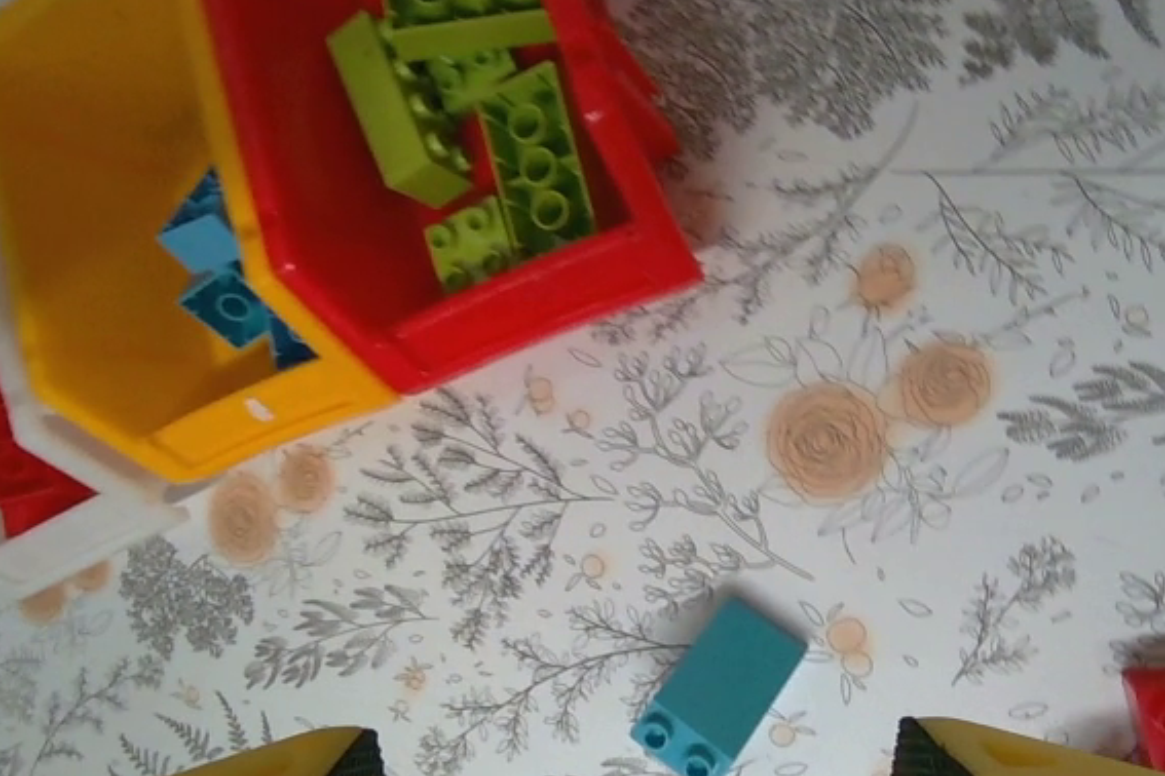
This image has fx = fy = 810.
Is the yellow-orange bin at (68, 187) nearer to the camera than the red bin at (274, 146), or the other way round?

the red bin

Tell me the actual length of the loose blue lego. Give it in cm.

6.0cm

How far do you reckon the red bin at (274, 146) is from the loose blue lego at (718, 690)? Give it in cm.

22.4cm

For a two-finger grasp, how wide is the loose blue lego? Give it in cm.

3.1cm

